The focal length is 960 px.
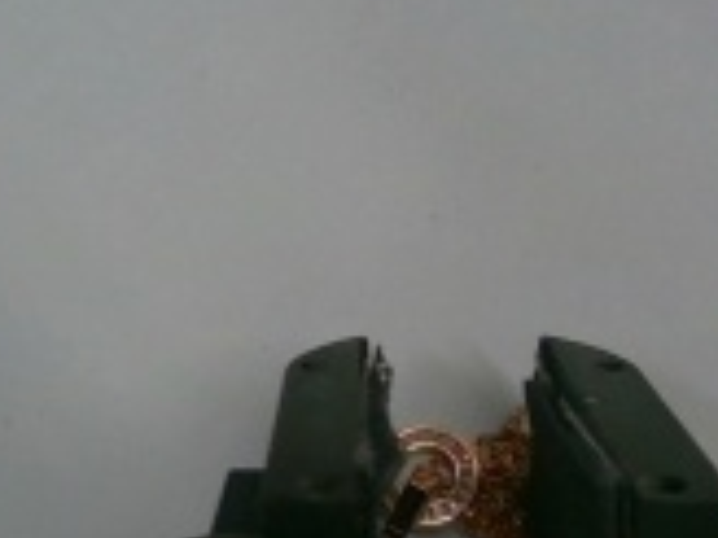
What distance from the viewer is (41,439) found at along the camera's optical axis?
117 mm

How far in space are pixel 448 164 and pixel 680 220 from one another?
3.1 cm

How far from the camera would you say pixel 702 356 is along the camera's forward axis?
0.119 meters

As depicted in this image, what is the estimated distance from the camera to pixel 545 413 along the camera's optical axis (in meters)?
0.088

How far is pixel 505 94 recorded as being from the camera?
0.133m

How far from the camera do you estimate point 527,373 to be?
11.8cm

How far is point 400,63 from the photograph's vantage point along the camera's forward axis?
0.445ft

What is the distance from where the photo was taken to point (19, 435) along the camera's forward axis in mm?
117

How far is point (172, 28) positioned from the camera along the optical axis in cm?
13.9

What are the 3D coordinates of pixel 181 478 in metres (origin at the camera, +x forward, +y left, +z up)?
(0.115, 0.022, -0.026)

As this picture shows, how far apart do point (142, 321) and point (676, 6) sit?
0.283 ft

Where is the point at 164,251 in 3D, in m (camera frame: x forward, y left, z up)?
(0.126, 0.025, 0.002)

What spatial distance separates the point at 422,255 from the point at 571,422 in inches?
1.78

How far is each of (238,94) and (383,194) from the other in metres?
0.025

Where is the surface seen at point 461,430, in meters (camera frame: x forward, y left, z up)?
(0.116, -0.013, -0.020)

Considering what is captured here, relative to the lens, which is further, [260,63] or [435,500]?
[260,63]

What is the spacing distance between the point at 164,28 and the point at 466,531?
0.081 m

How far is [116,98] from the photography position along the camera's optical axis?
0.135 m

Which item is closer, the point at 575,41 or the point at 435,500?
the point at 435,500

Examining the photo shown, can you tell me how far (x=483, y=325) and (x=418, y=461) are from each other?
0.79 inches
